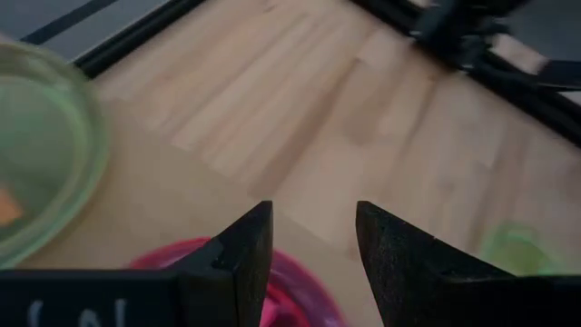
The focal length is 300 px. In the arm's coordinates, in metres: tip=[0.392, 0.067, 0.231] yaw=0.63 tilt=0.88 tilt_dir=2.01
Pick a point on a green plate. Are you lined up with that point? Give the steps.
Green plate: at (53, 127)
Where the gripper would land, going straight down: (280, 260)
Gap right in the image ≈ -0.151 m
Gap up in the image ≈ 0.077 m
Image right, in the arm's axes = (cos(yaw), sin(yaw)) = (cos(0.63), sin(0.63)) = (0.808, 0.589)
Image up, in the arm's axes = (-sin(yaw), cos(yaw)) = (-0.589, 0.808)
Move = gap right · image right + gap up · image up = -0.151 · (0.808, 0.589) + 0.077 · (-0.589, 0.808) = (-0.167, -0.027) m
Goal = tip + move = (0.392, 0.067) + (-0.167, -0.027) = (0.225, 0.040) m
Distance to move = √((-0.167)² + (-0.027)²) = 0.169 m
Lined up (within 0.02 m)? 0.169 ≥ 0.02, so no
